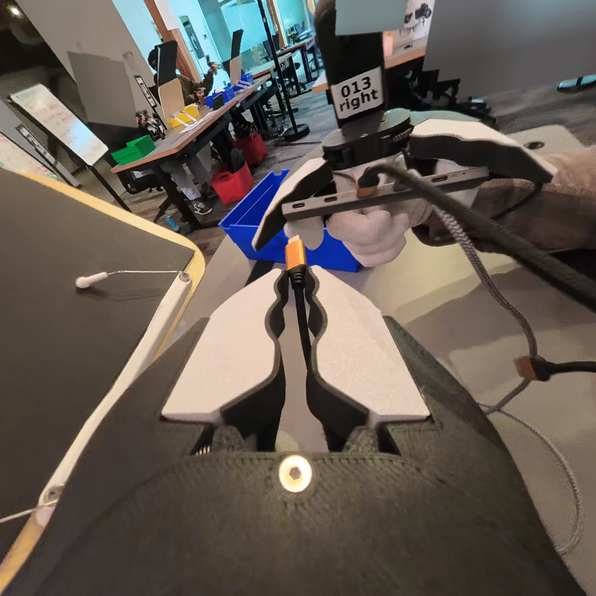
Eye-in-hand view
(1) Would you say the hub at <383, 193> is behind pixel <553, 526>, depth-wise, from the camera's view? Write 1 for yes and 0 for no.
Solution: 0
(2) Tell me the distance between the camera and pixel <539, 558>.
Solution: 4cm.
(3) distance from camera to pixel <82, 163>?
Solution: 121cm.
